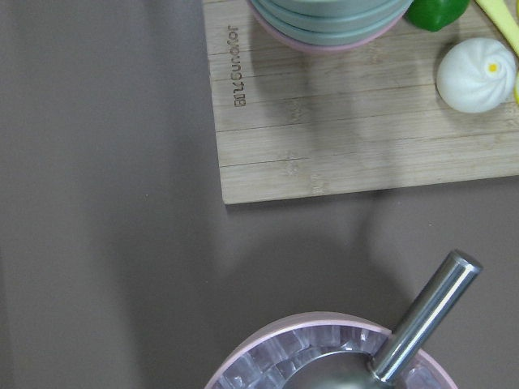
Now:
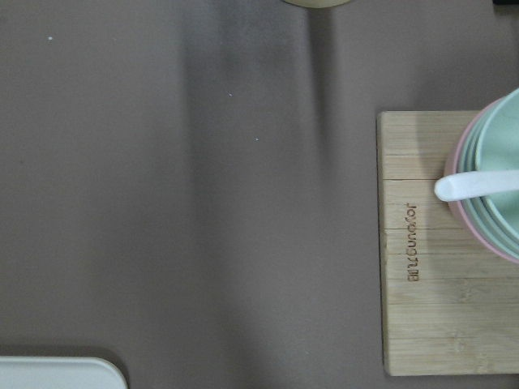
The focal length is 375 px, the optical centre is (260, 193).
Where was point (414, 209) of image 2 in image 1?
[236, 31]
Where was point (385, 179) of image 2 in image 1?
[204, 3]
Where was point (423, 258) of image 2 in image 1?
[249, 82]
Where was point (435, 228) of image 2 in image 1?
[259, 48]
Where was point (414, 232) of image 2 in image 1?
[238, 56]
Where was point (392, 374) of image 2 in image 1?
[226, 202]
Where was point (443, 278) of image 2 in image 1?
[270, 100]
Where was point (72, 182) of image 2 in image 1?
out of view
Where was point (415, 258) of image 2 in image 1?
[240, 82]
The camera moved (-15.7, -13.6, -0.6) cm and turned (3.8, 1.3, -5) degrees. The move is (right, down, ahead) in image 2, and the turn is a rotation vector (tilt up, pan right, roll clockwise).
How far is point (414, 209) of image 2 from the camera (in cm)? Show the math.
Same point in image 1: (236, 31)
Lens distortion: small
Without the rotation = (236, 31) rotated by (-3.8, -1.3, 5) degrees = (241, 58)
Shift in x = 241 − 414 = -173 px
Pixels from centre = 241 − 260 = -19 px
Depth = (focal length × move right − pixels from centre × move ahead) / shift = (375 × (-15.7) − (-19) × (-0.6)) / (-173) = (-5887.5 − 11.4) / (-173) = -5898.9 / (-173) = 34.1 cm
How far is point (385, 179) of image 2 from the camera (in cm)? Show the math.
Same point in image 1: (204, 3)
Lens distortion: small
Without the rotation = (204, 3) rotated by (-3.8, -1.3, 5) degrees = (212, 28)
Shift in x = 212 − 385 = -173 px
Pixels from centre = 212 − 260 = -48 px
Depth = (focal length × move right − pixels from centre × move ahead) / shift = (375 × (-15.7) − (-48) × (-0.6)) / (-173) = (-5887.5 − 28.8) / (-173) = -5916.3 / (-173) = 34.2 cm
